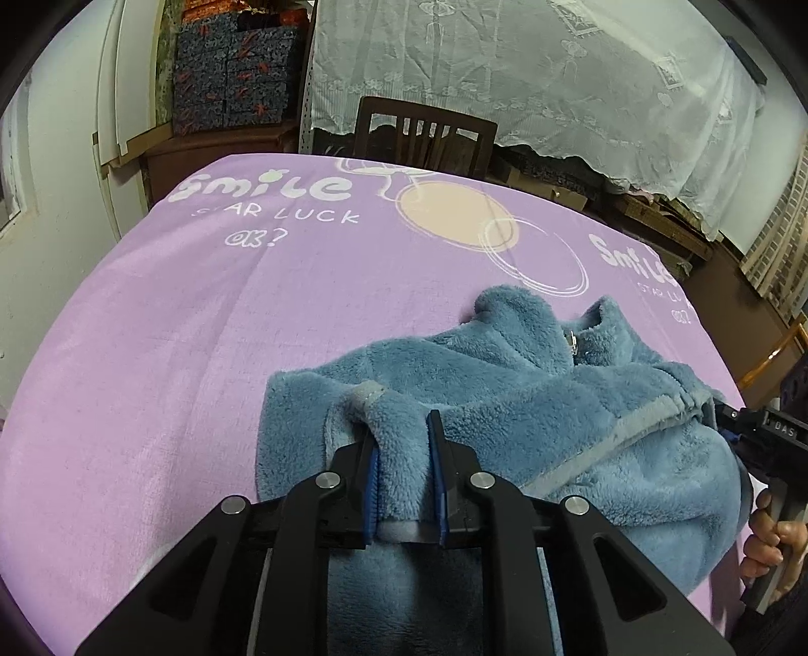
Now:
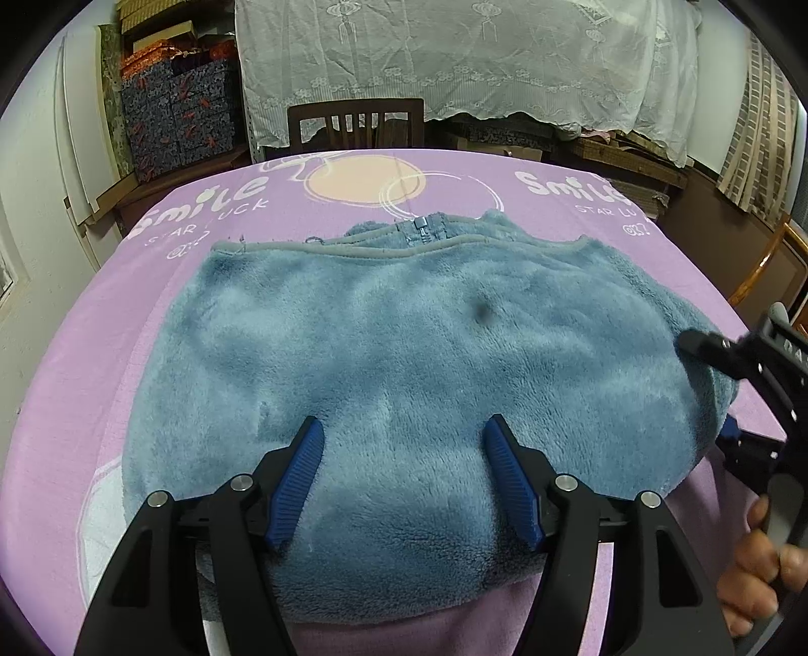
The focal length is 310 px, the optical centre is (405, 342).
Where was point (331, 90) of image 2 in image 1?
[403, 88]
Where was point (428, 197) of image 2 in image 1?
[524, 251]
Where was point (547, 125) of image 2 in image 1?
[599, 176]
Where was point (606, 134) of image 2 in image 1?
[651, 196]
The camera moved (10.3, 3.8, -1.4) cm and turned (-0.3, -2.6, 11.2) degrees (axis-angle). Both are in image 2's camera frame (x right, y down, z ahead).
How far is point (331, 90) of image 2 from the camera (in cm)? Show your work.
Match in image 1: (403, 88)
Lens distortion: too large to triangulate
Depth ≈ 66.9 cm
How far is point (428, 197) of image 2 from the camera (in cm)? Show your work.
Match in image 1: (524, 251)
Lens distortion: too large to triangulate
Depth ≈ 33.8 cm
